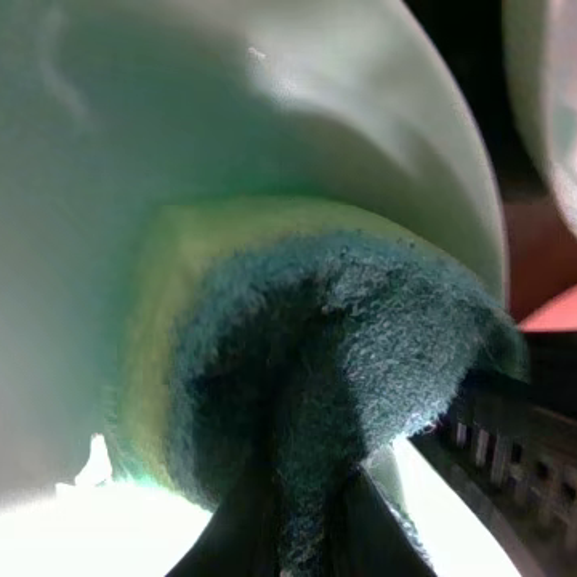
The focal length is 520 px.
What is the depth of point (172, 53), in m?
0.061
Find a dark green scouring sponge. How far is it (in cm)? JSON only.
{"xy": [313, 326], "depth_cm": 8.5}
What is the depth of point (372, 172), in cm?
9.0
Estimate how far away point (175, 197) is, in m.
0.073
